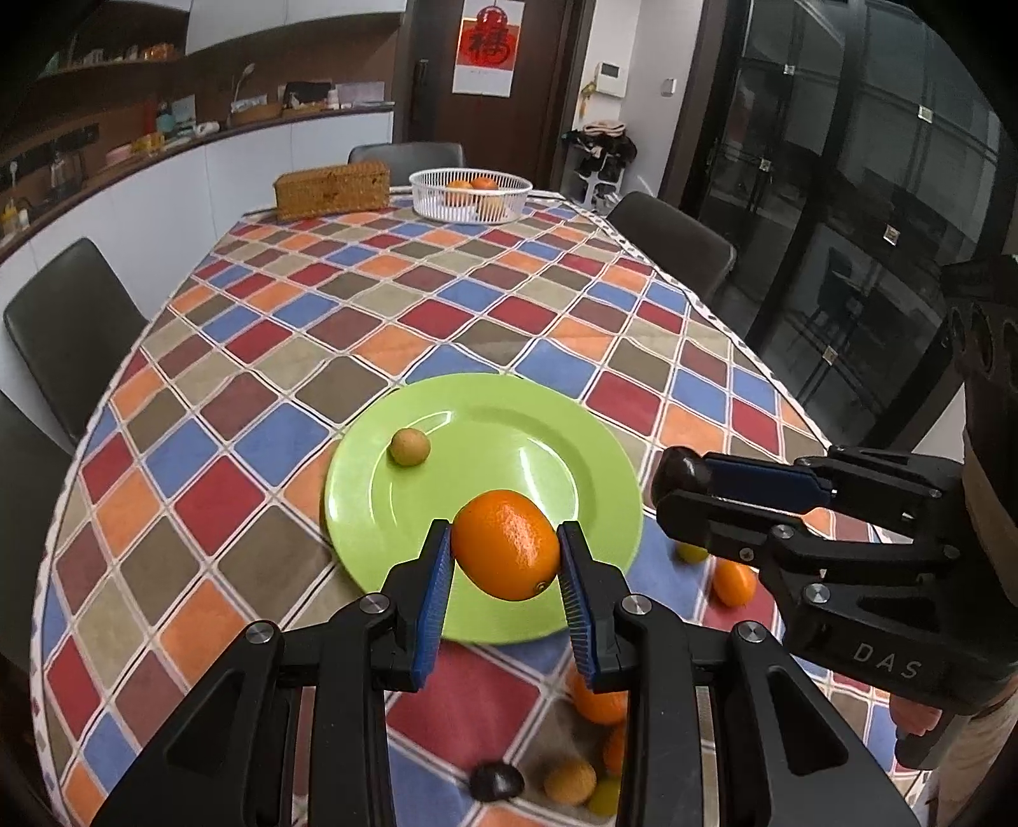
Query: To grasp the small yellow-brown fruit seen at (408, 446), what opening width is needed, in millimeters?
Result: 31 mm
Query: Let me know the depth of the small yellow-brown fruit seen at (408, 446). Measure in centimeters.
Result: 27.0 cm
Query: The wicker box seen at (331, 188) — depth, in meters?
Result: 0.650 m
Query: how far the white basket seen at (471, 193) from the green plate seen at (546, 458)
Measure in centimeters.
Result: 56.0 cm
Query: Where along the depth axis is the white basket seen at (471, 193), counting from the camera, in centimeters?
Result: 61.7 cm
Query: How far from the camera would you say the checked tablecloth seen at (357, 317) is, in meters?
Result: 0.419 m
